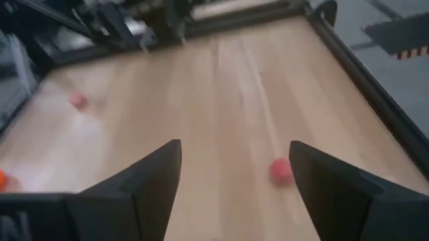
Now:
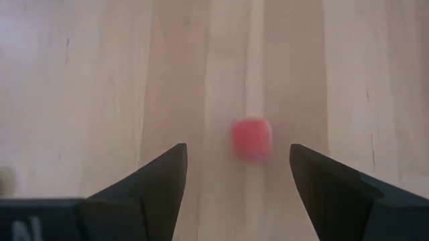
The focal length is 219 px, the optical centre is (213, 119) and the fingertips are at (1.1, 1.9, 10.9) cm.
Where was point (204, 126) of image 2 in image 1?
[252, 170]
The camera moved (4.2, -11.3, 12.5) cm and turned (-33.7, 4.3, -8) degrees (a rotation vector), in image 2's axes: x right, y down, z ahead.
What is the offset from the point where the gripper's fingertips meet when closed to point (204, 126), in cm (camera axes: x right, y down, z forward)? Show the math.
Match in image 1: (252, 170)
Lens distortion: small
Without the rotation = (252, 170) rotated by (33.7, -4.3, 8) degrees = (238, 41)
Parallax in y = 41 − 126 = -85 px
Pixels from centre = 41 − 119 = -78 px
Depth = (focal length × move down − pixels from centre × move ahead) ÷ parallax = (219 × (-11.3) − (-78) × 12.5) ÷ (-85) = (-2474.7 − (-975)) ÷ (-85) = -1499.7 ÷ (-85) = 17.6 cm
Right of the camera = (x − centre x) × depth ÷ focal length = (204 − 213) × 17.6 ÷ 219 = -0.7 cm
Down from the camera = (y − centre y) × depth ÷ focal length = (126 − 119) × 17.6 ÷ 219 = 0.6 cm
Offset = (right, down, depth) − fingertips = (-0.7, 0.6, 17.6) − (1.1, 1.9, 10.9) = (-1.8, -1.3, 6.7) cm
Between the fingers? no
